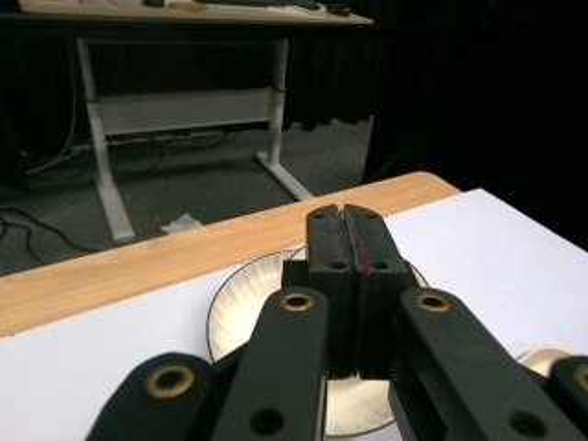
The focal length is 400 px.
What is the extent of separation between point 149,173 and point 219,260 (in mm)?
1472

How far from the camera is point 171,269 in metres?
0.425

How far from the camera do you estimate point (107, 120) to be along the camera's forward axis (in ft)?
5.029

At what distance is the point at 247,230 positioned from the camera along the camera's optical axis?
0.493 meters

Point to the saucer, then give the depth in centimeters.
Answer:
(243, 313), 34.3 centimeters

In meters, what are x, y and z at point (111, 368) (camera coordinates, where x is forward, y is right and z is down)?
(0.303, -0.138, 0.112)

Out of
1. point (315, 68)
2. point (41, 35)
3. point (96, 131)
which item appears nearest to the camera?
point (41, 35)

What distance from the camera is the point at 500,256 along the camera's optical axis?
1.522 ft

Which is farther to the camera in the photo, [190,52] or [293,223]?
[190,52]

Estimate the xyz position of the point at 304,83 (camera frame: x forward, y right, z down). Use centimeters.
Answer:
(222.0, 5.8, -76.2)

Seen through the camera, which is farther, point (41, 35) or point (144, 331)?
point (41, 35)

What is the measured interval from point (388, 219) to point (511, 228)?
0.167m

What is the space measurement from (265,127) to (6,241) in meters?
1.355

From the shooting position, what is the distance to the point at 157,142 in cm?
203.7

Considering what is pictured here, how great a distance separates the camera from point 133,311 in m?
0.349

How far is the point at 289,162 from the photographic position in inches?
80.05

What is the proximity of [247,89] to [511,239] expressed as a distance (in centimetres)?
147.8

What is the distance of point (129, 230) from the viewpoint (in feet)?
4.703
